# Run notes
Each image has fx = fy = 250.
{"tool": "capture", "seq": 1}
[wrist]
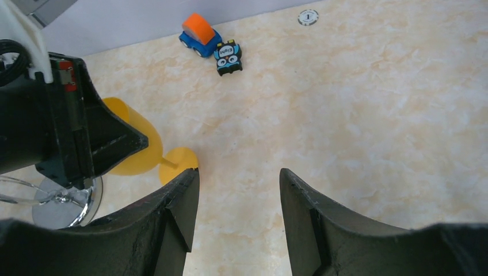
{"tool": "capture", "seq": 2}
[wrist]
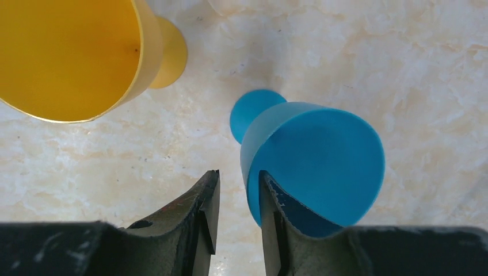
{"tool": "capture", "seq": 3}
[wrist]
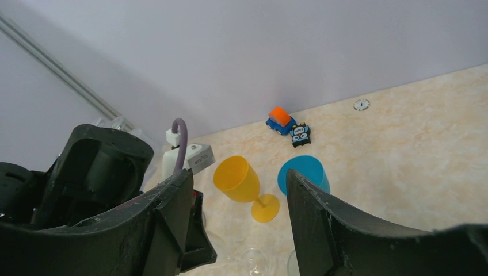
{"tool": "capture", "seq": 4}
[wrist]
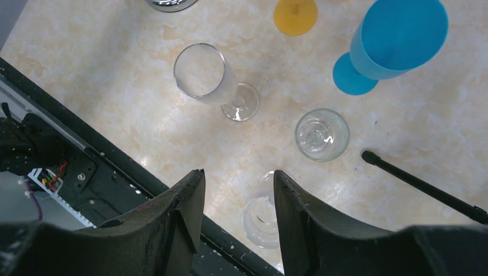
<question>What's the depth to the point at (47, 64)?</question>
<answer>51.9 centimetres</answer>
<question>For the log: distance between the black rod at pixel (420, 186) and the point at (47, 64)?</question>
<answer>70.7 centimetres</answer>
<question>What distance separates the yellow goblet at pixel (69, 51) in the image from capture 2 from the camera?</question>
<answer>15.9 centimetres</answer>
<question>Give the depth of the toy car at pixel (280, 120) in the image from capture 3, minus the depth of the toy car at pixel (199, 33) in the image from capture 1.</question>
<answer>22.2 centimetres</answer>
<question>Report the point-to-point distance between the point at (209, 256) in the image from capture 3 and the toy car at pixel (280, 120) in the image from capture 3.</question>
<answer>43.7 centimetres</answer>
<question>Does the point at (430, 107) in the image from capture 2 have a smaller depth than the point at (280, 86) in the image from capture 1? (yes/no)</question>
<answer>yes</answer>
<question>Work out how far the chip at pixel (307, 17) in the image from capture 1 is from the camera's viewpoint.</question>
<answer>49.7 centimetres</answer>
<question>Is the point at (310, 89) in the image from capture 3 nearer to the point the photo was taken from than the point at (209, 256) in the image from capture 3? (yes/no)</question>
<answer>no</answer>
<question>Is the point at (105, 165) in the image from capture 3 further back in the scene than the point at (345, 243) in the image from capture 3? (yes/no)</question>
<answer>yes</answer>
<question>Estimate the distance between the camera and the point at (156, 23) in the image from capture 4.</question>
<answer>47.6 centimetres</answer>
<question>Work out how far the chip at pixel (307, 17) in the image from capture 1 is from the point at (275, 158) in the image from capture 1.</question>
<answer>29.9 centimetres</answer>
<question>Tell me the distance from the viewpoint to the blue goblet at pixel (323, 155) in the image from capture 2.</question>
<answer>19.7 centimetres</answer>
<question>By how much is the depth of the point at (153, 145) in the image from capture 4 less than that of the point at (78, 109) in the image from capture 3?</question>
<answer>35.0 centimetres</answer>
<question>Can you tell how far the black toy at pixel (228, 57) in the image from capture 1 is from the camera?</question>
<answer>49.0 centimetres</answer>
